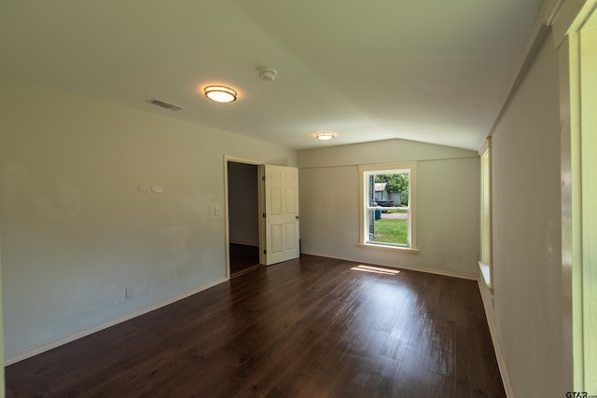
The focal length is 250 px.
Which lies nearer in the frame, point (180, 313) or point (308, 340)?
point (308, 340)

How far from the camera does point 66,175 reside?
249 centimetres

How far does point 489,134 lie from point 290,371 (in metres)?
3.11

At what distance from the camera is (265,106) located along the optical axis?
9.55 feet

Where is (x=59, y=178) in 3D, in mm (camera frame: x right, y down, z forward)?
(-2320, -199, 2443)

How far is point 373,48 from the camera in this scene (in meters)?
1.57

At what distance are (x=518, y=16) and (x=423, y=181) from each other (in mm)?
3653

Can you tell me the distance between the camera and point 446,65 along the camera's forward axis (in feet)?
5.29

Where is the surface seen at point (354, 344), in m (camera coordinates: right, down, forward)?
(0.53, 1.38, 2.39)

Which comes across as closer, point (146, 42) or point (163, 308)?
point (146, 42)

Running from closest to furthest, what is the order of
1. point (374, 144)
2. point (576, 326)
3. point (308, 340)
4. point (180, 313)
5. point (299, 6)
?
point (576, 326)
point (299, 6)
point (308, 340)
point (180, 313)
point (374, 144)

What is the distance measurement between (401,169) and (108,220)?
454 centimetres

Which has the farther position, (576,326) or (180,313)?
(180,313)

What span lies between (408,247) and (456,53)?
3873 mm

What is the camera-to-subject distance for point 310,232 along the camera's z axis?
5852mm

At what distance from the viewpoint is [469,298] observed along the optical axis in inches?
131

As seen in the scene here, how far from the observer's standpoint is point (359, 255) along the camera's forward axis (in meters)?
5.18

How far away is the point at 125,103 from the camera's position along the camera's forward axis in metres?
2.84

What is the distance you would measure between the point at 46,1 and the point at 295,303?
3.36m

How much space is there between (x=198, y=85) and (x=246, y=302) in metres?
2.63

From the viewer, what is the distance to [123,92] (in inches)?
100

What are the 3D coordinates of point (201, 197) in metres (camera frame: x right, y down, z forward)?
(-1.46, -0.03, 3.77)

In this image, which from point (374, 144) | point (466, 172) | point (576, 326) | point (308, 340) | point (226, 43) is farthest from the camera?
point (374, 144)
